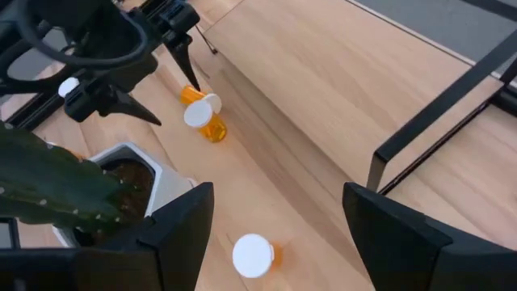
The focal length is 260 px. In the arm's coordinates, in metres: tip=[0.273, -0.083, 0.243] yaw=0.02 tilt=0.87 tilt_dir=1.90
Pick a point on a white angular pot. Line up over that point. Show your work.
White angular pot: pixel (171, 185)
Where the gripper would land: (334, 248)
Gap right in the picture: about -0.165 m
Gap up in the picture: about 0.062 m
Picture right, in the arm's axes = (cos(yaw), sin(yaw)) = (cos(0.02), sin(0.02)) = (1.000, 0.020)
Picture up, in the arm's axes = (-sin(yaw), cos(yaw)) = (-0.020, 1.000)
Move = gap right * picture right + gap up * picture up = -0.165 * (1.000, 0.020) + 0.062 * (-0.020, 1.000) = (-0.166, 0.059) m
New position = tip + move = (0.273, -0.083) + (-0.166, 0.059) = (0.107, -0.024) m
Distance to move = sqrt((-0.166)^2 + 0.059^2) = 0.176 m
Lined up already (within 0.02 m)? 0.176 >= 0.02, so no
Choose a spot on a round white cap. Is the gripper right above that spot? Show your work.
Round white cap: pixel (198, 112)
Where the gripper would land: (334, 248)
Gap right in the picture: about -0.165 m
Gap up in the picture: about 0.185 m
Picture right, in the arm's axes = (cos(yaw), sin(yaw)) = (cos(0.02), sin(0.02)) = (1.000, 0.020)
Picture up, in the arm's axes = (-sin(yaw), cos(yaw)) = (-0.020, 1.000)
Move = gap right * picture right + gap up * picture up = -0.165 * (1.000, 0.020) + 0.185 * (-0.020, 1.000) = (-0.169, 0.182) m
New position = tip + move = (0.273, -0.083) + (-0.169, 0.182) = (0.104, 0.099) m
Distance to move = sqrt((-0.169)^2 + 0.182^2) = 0.248 m
Lined up (within 0.02 m)? 0.248 >= 0.02, so no
